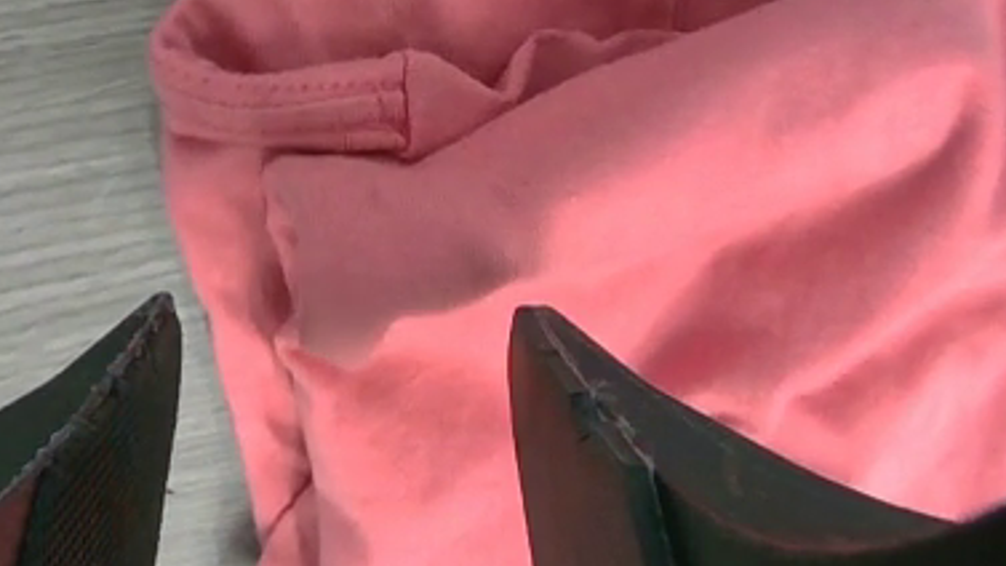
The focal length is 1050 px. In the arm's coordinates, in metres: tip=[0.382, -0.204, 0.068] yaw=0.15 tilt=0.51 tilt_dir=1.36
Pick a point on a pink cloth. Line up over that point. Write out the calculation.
Pink cloth: at (873, 180)
Where the gripper would land: (331, 259)
Error right in the image ≈ 0.088 m
Error up in the image ≈ 0.010 m
Image right, in the arm's axes = (cos(yaw), sin(yaw)) = (cos(0.15), sin(0.15)) = (0.989, 0.149)
Image up, in the arm's axes = (-sin(yaw), cos(yaw)) = (-0.149, 0.989)
Move = error right × image right + error up × image up = 0.088 × (0.989, 0.149) + 0.010 × (-0.149, 0.989) = (0.086, 0.023) m
New position = tip + move = (0.382, -0.204) + (0.086, 0.023) = (0.468, -0.181) m
Distance to move = √(0.086² + 0.023²) = 0.089 m
Lined up before moving (within 0.02 m)? 0.089 ≥ 0.02, so no
